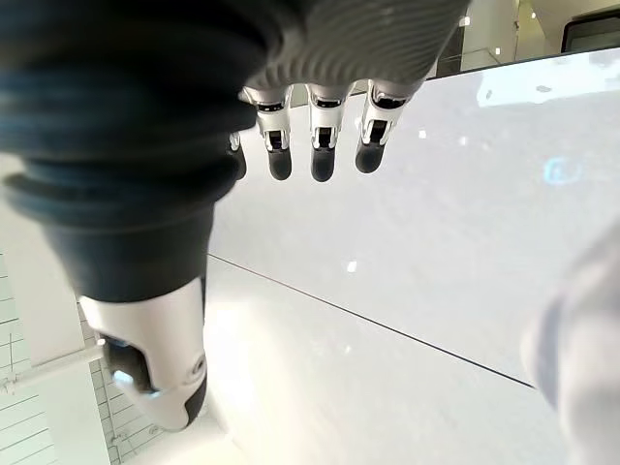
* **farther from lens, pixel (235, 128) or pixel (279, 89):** Pixel (279, 89)
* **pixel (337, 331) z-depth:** 107 centimetres
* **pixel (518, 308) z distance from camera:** 62 centimetres
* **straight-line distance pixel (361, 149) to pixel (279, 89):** 7 centimetres
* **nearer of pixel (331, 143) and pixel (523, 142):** Pixel (331, 143)
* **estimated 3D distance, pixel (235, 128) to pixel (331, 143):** 15 centimetres
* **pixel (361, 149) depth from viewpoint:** 19 centimetres
